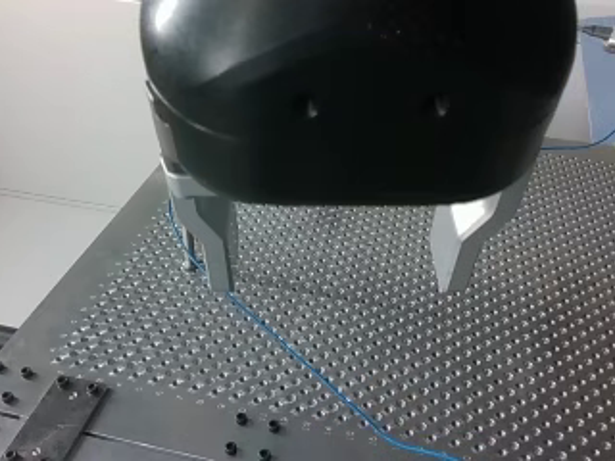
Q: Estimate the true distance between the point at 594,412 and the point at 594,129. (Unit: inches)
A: 27.7
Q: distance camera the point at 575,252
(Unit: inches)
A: 29.4
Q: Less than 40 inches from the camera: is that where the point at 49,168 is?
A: no
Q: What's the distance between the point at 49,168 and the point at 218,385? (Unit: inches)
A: 62.3
